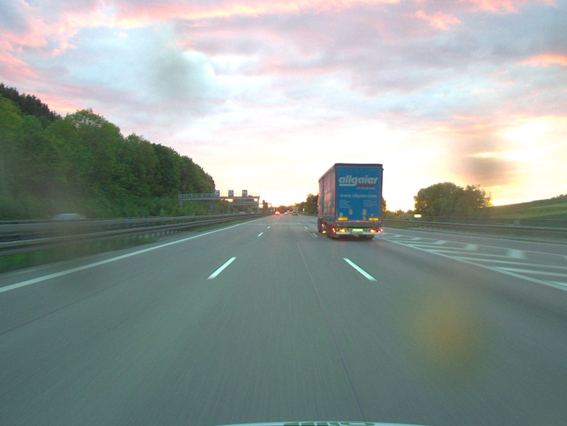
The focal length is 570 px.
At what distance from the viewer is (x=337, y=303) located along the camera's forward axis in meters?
9.56

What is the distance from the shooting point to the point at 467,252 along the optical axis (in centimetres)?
2164

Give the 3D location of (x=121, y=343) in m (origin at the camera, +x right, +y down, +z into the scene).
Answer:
(-1.89, 1.44, 6.72)

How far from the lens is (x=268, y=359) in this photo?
5.93m

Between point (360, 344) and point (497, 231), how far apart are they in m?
34.3

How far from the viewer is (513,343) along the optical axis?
6666 millimetres

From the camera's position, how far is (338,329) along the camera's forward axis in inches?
295

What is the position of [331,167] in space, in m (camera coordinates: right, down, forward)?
(2.84, -2.55, 33.82)

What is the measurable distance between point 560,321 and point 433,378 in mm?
3644

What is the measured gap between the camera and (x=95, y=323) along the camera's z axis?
25.7 ft

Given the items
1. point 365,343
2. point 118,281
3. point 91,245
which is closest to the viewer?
point 365,343

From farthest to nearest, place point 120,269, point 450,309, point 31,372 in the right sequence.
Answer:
1. point 120,269
2. point 450,309
3. point 31,372

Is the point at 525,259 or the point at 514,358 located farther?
the point at 525,259

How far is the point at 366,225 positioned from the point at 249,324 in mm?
25194

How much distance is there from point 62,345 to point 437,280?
8.90 meters

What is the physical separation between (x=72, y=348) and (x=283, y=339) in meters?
2.37

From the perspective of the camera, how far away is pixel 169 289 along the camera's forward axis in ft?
36.9

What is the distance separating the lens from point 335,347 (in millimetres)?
6516

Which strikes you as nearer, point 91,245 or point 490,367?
point 490,367

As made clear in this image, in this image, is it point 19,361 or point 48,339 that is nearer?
point 19,361

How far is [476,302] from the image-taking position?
32.2ft

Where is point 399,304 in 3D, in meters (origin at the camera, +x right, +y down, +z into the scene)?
(1.94, 1.46, 9.58)

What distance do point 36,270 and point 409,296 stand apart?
1002cm
